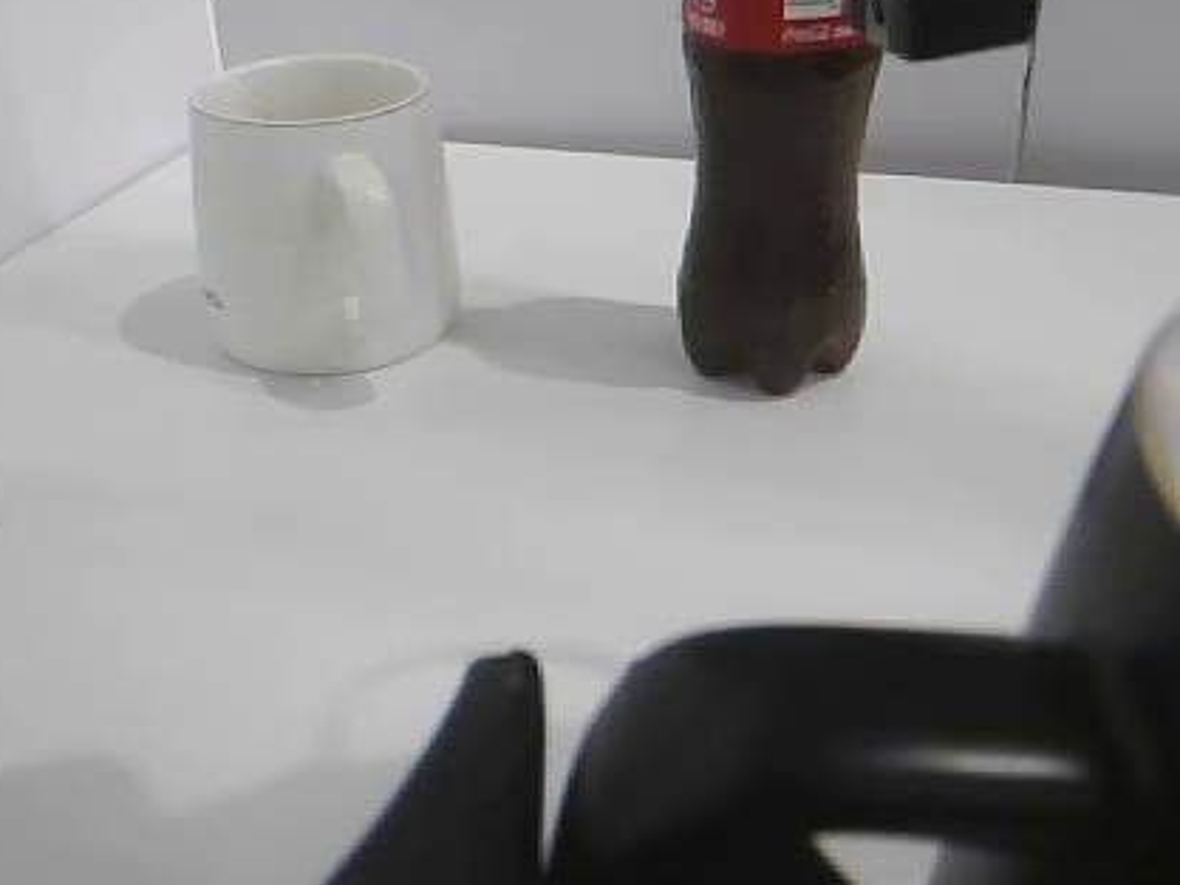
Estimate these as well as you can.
how wide the white mug is?

Roughly 87 mm

